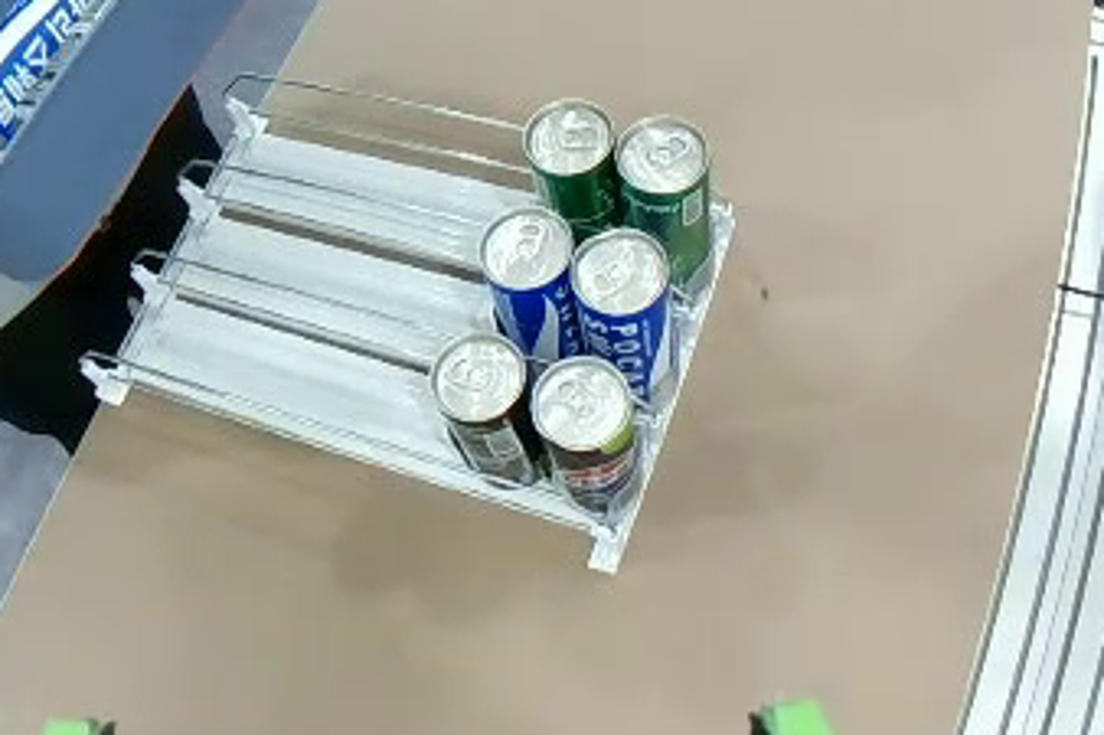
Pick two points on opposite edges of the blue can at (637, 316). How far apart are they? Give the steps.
Real span ≈ 4.7 cm
Edge pixels: (582, 321), (670, 314)
Apparent span = sqrt((670 - 582)^2 + (321 - 314)^2) = 88 px
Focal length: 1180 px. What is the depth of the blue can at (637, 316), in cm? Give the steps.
Depth = focal length * real span / apparent span = 1180 * 4.7 / 88 = 63.0 cm
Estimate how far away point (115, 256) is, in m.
0.931
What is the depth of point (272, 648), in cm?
70.5
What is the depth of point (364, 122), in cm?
85.6
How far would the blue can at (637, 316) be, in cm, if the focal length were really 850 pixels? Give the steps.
Depth = focal length * real span / apparent span = 850 * 4.7 / 88 = 45.4 cm
